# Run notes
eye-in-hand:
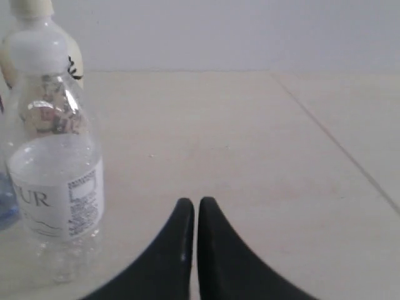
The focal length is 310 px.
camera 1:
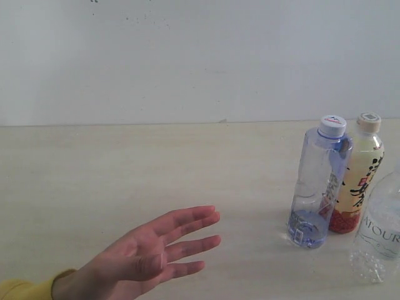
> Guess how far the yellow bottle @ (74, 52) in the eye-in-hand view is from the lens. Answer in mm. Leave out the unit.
271
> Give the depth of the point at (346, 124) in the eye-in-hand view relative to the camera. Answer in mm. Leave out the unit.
572
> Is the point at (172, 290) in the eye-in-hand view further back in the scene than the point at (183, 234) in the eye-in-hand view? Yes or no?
no
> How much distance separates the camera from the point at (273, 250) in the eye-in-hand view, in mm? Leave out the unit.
327
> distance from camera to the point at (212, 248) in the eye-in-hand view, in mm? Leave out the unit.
82
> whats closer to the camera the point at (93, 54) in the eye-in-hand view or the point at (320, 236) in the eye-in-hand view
point at (320, 236) in the eye-in-hand view
